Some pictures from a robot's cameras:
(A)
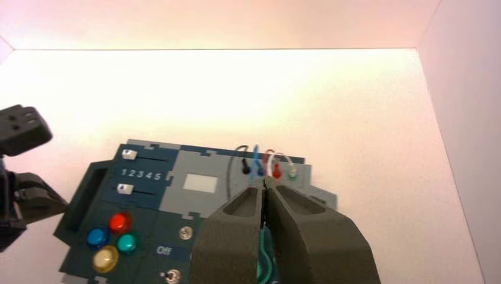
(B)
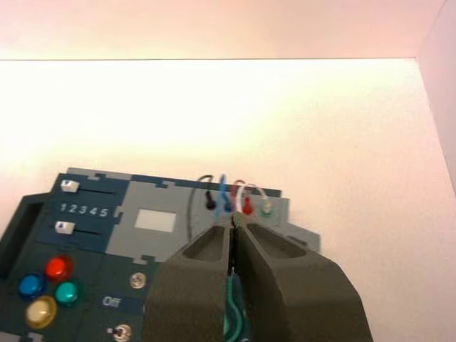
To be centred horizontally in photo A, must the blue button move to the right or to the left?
right

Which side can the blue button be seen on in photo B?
left

